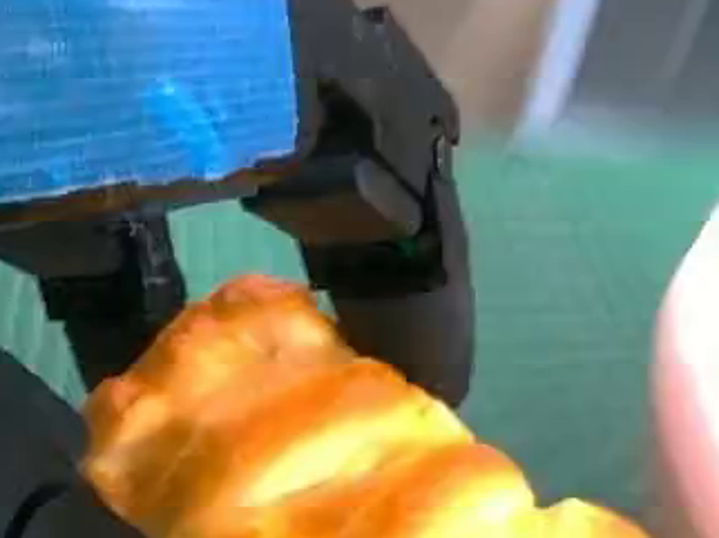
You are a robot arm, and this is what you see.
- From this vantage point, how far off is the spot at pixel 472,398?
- About 303 mm.
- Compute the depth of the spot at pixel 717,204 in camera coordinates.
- About 398 mm.
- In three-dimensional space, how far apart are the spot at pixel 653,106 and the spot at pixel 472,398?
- About 1076 mm.
